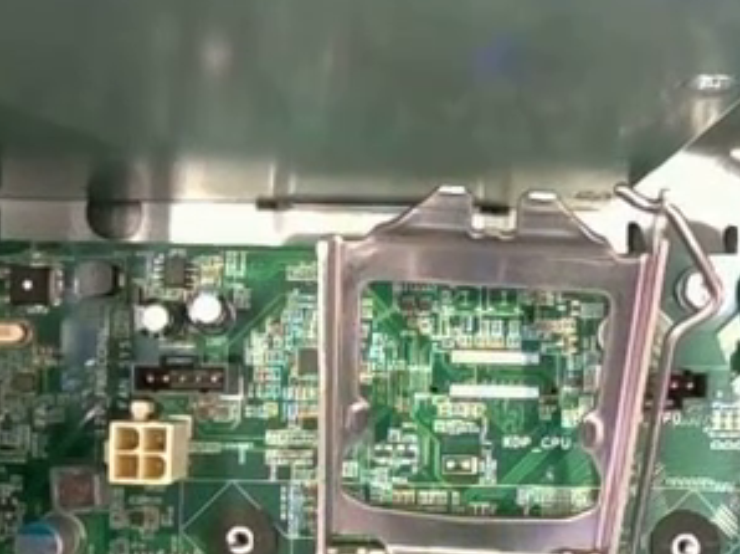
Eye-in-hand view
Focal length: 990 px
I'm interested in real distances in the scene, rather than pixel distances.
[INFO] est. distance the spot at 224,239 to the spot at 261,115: 5.7 cm.
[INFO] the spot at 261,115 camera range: 12.0 cm.
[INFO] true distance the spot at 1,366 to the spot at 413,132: 8.6 cm.
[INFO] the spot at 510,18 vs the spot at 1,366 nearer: The spot at 510,18.
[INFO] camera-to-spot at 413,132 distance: 12.6 cm.
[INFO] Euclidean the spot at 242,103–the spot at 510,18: 4.0 cm.
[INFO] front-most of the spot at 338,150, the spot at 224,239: The spot at 338,150.
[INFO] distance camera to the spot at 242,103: 11.6 cm.
